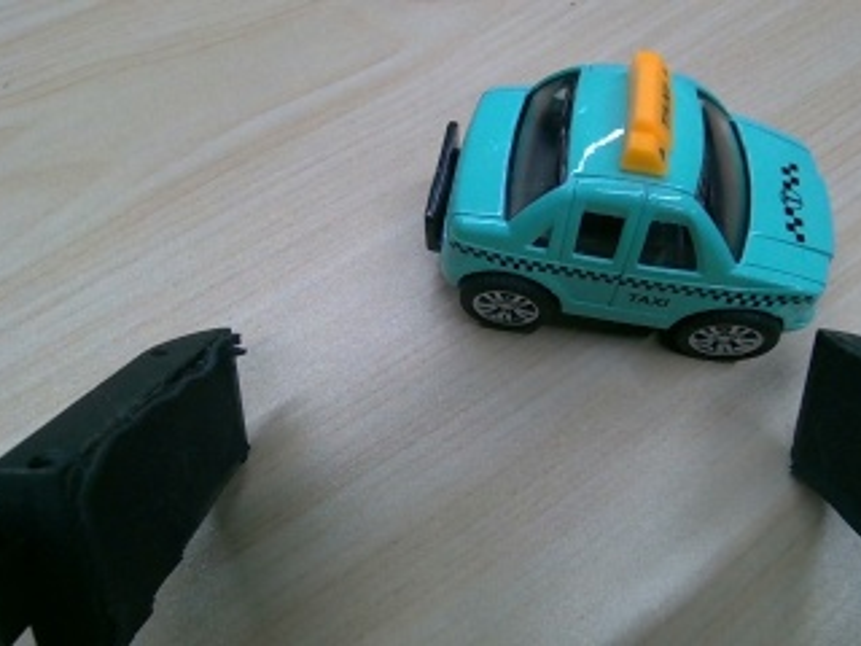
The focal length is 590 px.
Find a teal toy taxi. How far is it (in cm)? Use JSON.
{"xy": [630, 208], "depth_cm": 8.6}
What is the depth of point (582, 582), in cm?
9.0
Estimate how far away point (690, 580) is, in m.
0.09
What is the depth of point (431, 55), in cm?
14.1
